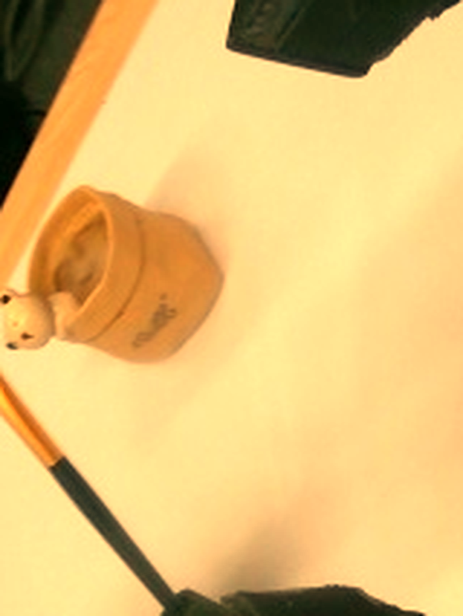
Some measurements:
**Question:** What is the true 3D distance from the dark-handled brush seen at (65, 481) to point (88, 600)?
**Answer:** approx. 23.8 cm

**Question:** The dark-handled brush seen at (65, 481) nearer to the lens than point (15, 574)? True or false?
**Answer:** true

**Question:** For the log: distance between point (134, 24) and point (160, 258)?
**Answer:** approx. 24.2 cm

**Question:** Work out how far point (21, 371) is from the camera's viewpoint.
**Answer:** approx. 48.7 cm

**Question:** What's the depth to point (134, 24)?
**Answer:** approx. 47.9 cm

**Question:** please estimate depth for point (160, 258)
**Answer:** approx. 31.8 cm

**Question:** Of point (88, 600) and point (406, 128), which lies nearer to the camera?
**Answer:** point (406, 128)

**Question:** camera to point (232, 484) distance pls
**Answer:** approx. 32.3 cm

